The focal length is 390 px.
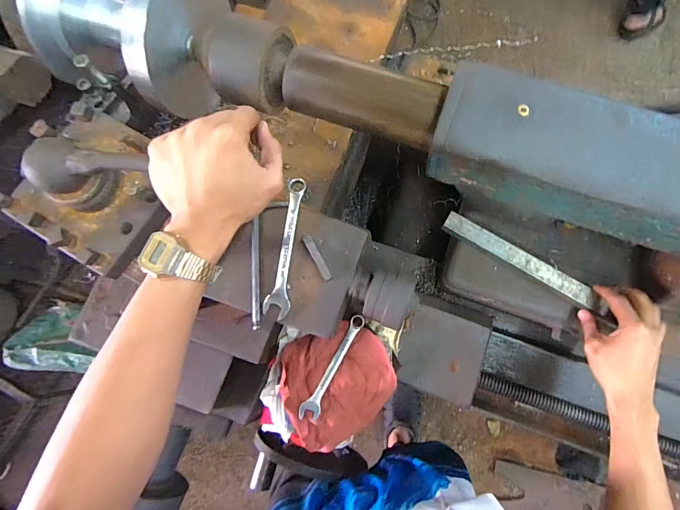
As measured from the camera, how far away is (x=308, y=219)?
18.95 inches

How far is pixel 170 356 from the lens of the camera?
0.332m

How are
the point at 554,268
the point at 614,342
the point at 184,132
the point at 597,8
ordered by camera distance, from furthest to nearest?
the point at 597,8 > the point at 554,268 > the point at 614,342 > the point at 184,132

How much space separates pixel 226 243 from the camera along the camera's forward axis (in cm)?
35.2

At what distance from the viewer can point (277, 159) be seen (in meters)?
0.358

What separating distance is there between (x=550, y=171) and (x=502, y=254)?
16.9 centimetres

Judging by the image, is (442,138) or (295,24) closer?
(442,138)

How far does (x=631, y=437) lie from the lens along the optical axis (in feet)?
1.284

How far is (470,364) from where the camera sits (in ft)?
1.857

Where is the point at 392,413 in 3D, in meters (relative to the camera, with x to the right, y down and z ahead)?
(0.178, 0.525, 1.297)

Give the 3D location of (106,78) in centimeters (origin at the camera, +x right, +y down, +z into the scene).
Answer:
(-25.7, -19.7, 47.3)

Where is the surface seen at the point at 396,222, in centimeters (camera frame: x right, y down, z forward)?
(11.1, -6.3, 74.8)

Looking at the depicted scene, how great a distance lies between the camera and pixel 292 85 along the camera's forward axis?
44.7 centimetres

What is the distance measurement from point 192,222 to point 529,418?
926 millimetres

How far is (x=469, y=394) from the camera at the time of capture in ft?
1.835

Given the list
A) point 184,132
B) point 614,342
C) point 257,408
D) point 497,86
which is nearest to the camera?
point 184,132

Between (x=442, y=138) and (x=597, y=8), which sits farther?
(x=597, y=8)

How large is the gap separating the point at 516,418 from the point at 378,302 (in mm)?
710

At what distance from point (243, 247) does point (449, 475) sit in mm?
413

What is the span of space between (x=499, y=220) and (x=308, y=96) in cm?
31.2

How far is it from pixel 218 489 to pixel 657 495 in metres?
1.339

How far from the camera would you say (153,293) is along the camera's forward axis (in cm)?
32.8

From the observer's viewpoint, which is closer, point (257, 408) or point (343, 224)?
point (343, 224)
